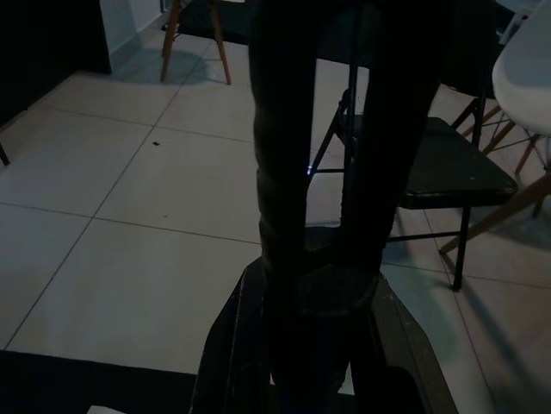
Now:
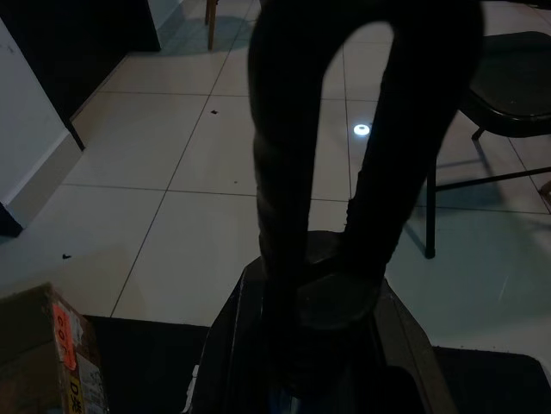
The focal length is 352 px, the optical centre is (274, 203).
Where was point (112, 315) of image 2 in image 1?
[6, 348]
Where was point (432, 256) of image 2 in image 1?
hidden
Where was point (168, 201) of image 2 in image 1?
[92, 229]
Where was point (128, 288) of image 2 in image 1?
[31, 319]
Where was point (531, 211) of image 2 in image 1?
[431, 270]
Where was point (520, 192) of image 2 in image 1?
[424, 251]
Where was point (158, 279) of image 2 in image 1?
[67, 310]
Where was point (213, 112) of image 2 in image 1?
[155, 144]
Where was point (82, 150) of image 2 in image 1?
[5, 165]
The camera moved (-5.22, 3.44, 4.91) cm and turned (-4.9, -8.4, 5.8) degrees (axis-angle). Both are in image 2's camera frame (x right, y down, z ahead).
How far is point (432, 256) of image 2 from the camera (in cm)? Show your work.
Match in image 1: hidden, so can't triangulate
Depth by eye ~ 86.0 cm
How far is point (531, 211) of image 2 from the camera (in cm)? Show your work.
Match in image 1: (431, 270)
Lens distortion: small
With the camera's turn undone = (431, 270) rotated by (4.9, 8.4, -5.8) degrees = (500, 223)
Disparity in x = 500 - 531 = -31 px
Pixels from centre = 500 - 274 = 226 px
Depth = (focal length * move right - pixels from centre * move ahead) / disparity = (352 * (-5.22) - 226 * 4.91) / (-31) = (-1837.44 - 1109.66) / (-31) = -2947.1 / (-31) = 95.1 cm
